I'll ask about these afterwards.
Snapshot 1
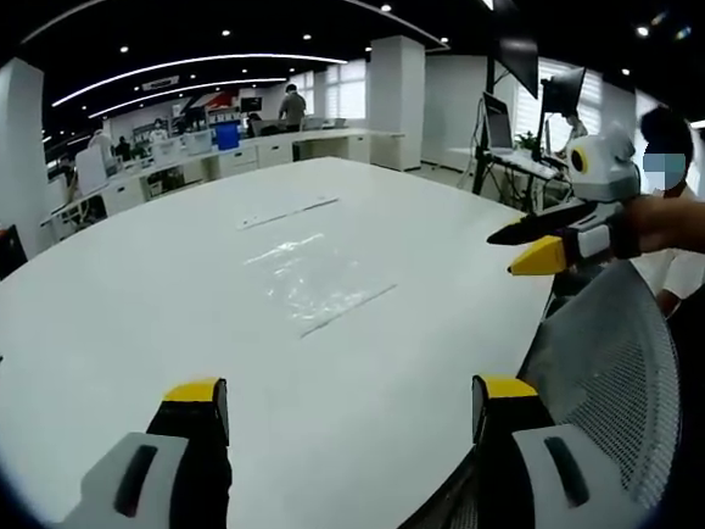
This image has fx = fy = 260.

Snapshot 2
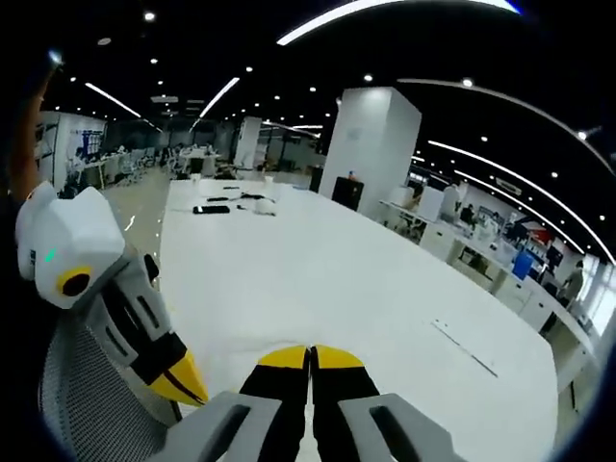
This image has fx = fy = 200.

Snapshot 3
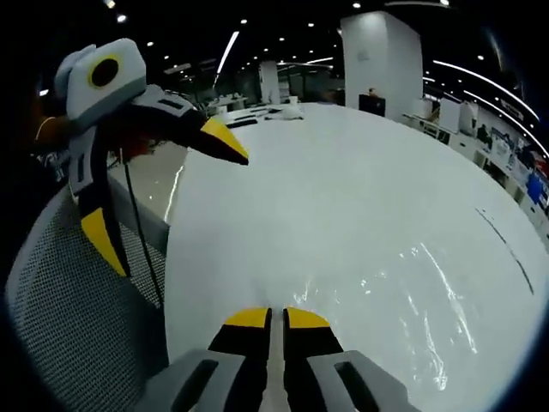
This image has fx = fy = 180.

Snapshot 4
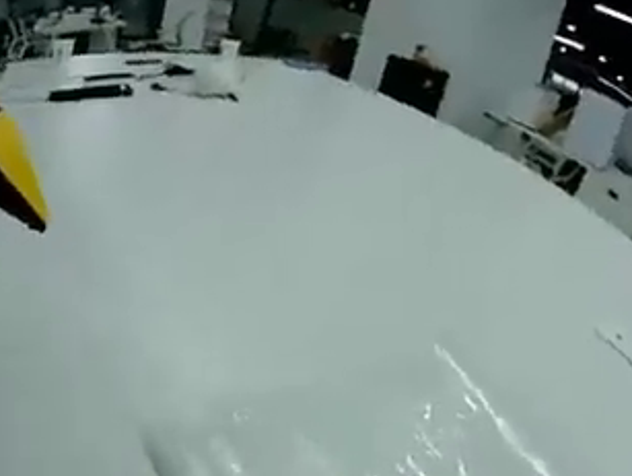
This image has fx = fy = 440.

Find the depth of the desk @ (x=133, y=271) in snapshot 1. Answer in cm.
39.9 centimeters
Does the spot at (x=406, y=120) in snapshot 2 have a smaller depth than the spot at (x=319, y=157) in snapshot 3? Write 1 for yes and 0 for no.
0
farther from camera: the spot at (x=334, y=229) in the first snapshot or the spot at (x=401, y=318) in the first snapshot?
the spot at (x=334, y=229) in the first snapshot
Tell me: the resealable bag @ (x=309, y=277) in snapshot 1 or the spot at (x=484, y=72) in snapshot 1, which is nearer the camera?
the resealable bag @ (x=309, y=277) in snapshot 1
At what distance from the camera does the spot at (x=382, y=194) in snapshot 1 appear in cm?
77.5 centimeters
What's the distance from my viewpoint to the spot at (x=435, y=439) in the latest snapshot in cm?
22.4 centimeters
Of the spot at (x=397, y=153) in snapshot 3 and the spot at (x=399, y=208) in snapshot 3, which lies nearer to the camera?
the spot at (x=399, y=208) in snapshot 3
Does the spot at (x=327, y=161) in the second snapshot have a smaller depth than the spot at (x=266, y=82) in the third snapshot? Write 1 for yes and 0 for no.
1
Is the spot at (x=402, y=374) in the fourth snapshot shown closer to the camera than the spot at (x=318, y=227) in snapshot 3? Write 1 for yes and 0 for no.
0
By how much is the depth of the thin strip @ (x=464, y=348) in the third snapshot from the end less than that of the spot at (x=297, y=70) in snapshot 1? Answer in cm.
505.7 centimeters
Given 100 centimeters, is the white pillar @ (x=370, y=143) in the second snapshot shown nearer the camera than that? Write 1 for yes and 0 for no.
0
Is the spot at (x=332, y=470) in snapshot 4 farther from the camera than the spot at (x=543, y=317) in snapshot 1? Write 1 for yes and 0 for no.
0
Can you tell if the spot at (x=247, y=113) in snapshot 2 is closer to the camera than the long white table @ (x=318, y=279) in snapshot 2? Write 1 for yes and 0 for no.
0
